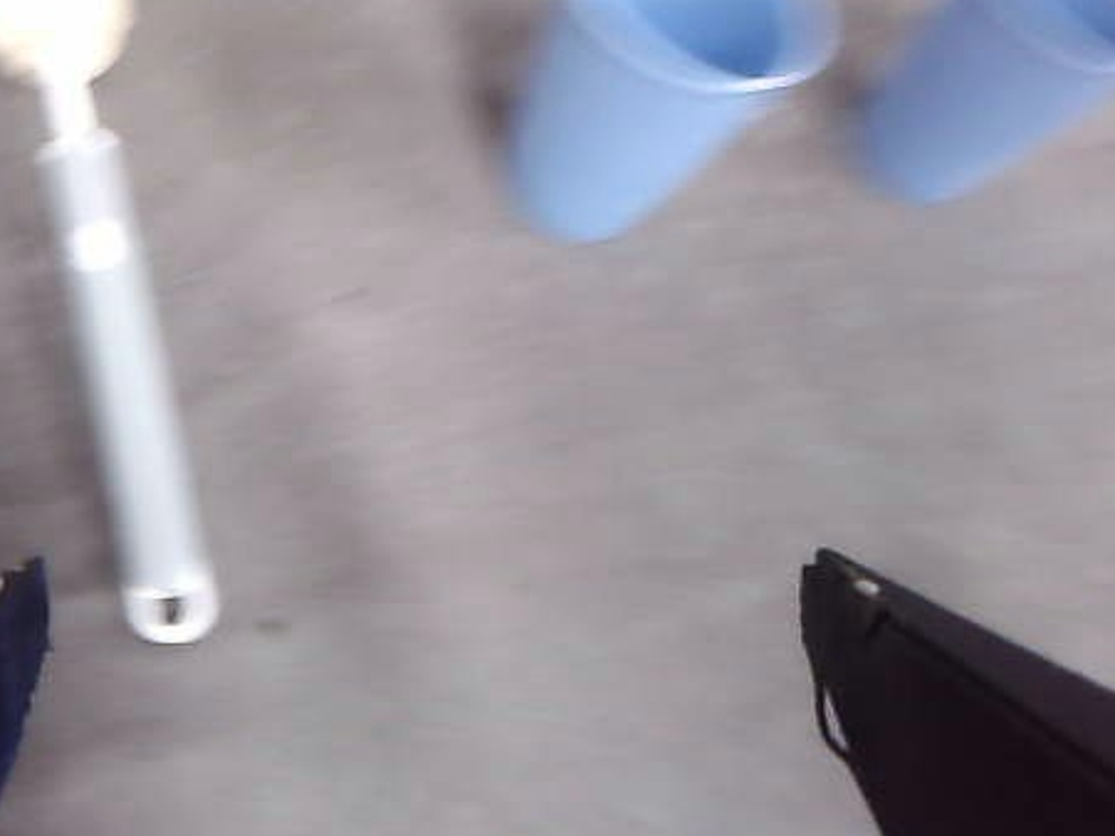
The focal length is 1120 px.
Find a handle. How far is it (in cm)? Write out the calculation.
Pixel: (166, 577)
Edge pixels: (74, 136), (179, 642)
Apparent size = sqrt((179 - 74)^2 + (642 - 136)^2) = 517 px
Real size ≈ 16.4 cm
Distance from the camera = focal length * real size / apparent size = 1120 * 16.4 / 517 = 35.5 cm
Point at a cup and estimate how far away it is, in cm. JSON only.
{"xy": [990, 75], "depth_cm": 42.4}
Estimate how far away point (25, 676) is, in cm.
11.1
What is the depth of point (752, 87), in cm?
34.2
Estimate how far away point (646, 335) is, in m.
0.420
